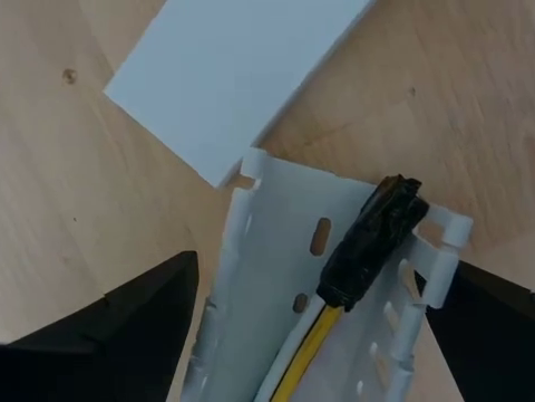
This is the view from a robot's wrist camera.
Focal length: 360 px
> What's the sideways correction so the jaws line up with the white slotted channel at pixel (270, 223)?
left by 0.011 m
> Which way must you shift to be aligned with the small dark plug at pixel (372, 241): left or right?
right
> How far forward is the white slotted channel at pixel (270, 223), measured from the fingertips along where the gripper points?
0.011 m
